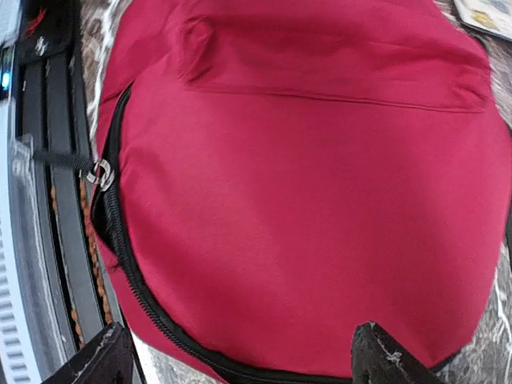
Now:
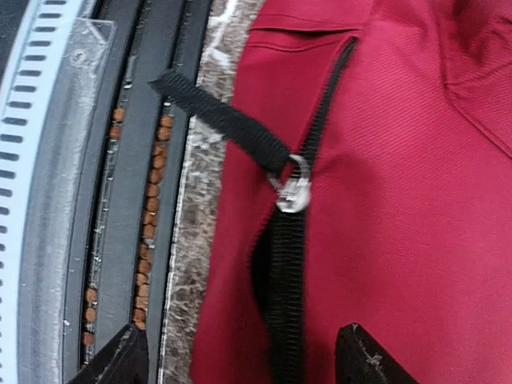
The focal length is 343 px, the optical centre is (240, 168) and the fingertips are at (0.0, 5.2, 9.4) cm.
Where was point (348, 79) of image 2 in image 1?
[128, 109]
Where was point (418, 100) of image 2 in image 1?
[167, 98]
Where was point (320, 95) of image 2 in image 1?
[110, 125]
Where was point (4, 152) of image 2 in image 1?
out of view
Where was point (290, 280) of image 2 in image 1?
[115, 227]
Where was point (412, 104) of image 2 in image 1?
[164, 102]
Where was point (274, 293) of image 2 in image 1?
[113, 240]
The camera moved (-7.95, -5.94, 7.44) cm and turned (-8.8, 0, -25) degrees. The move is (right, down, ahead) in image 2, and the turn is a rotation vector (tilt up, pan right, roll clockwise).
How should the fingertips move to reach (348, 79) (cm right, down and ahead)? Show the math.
Same point in image 1: (128, 109)
Lens distortion: small
Without the rotation = (128, 109) rotated by (8.8, 0, 25) degrees = (171, 10)
Parallax in x = 171 − 348 = -177 px
Pixels from centre = 171 − 240 = -69 px
Depth = (focal length × move right − pixels from centre × move ahead) ÷ parallax = (343 × (-7.95) − (-69) × 7.44) ÷ (-177) = (-2726.85 − (-513.36)) ÷ (-177) = -2213.49 ÷ (-177) = 12.5 cm
Right of the camera ≈ 4.2 cm
Down from the camera ≈ -3.4 cm
Offset = (right, down, depth) − fingertips = (4.2, -3.4, 12.5) − (0.0, 5.2, 9.4) = (4.2, -8.6, 3.1) cm
Between the fingers? no
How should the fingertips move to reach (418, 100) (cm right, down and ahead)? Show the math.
Same point in image 1: (167, 98)
Lens distortion: too large to triangulate
Estimated depth ≈ 11.1 cm
Right of the camera ≈ 6.4 cm
Down from the camera ≈ -2.5 cm
Offset = (right, down, depth) − fingertips = (6.4, -2.5, 11.1) − (0.0, 5.2, 9.4) = (6.4, -7.7, 1.7) cm
Between the fingers? no
